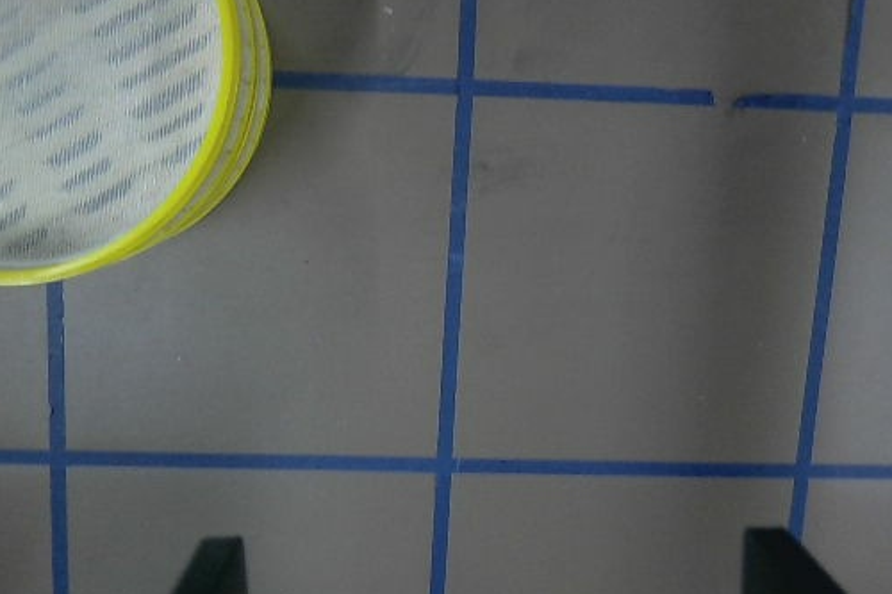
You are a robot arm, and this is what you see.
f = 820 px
**How far left/right must the TCP travel to sit in line with the steamer near (238, 33)?
[A] left: 3.8 in
[B] right: 3.8 in**
A

**To aim the TCP right at the steamer near (238, 33), is that up or down in the image?
[A] up
[B] down**
A

**How far must the jaws travel forward to reach the level of the steamer near (238, 33)?
[A] 8.7 in
[B] 4.3 in
[C] 2.2 in**
A

